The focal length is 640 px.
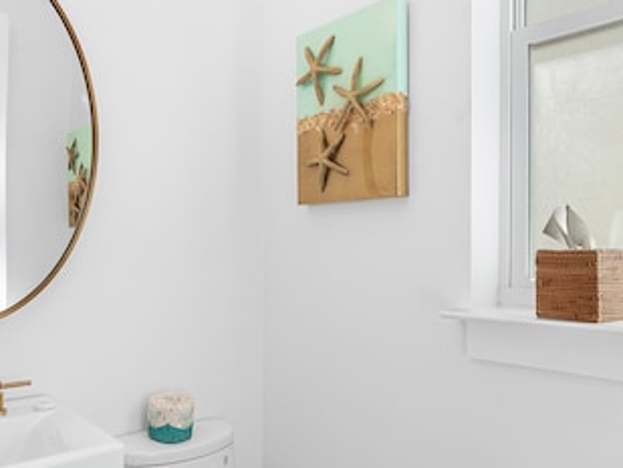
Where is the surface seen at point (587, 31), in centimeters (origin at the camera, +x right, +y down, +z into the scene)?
(60, -43, 138)

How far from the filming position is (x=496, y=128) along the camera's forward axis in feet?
4.98

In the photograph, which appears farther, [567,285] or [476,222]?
[476,222]

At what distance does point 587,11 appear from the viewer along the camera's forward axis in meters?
1.37

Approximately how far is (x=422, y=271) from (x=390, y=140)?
0.33 metres

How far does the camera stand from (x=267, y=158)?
2.04 m

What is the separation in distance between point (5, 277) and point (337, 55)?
1.01 metres

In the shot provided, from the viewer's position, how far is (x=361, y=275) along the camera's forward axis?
5.63 ft

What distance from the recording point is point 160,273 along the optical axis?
1.84 m

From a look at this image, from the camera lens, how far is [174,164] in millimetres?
1873

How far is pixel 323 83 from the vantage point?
1.79 metres

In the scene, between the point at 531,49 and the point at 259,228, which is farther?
the point at 259,228

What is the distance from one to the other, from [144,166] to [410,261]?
31.1 inches

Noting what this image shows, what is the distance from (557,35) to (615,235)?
0.46 m

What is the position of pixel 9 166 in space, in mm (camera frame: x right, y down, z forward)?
(-729, -161, 1589)

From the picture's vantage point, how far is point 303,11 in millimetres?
1915

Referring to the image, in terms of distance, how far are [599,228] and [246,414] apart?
3.92ft

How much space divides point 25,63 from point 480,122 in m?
1.11

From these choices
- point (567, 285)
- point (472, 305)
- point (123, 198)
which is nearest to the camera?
point (567, 285)

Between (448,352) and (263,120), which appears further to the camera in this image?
(263,120)

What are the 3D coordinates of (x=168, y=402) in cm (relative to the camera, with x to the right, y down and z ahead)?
(-38, 45, 173)

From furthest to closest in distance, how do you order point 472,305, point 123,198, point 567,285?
point 123,198, point 472,305, point 567,285

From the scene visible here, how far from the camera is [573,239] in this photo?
129cm
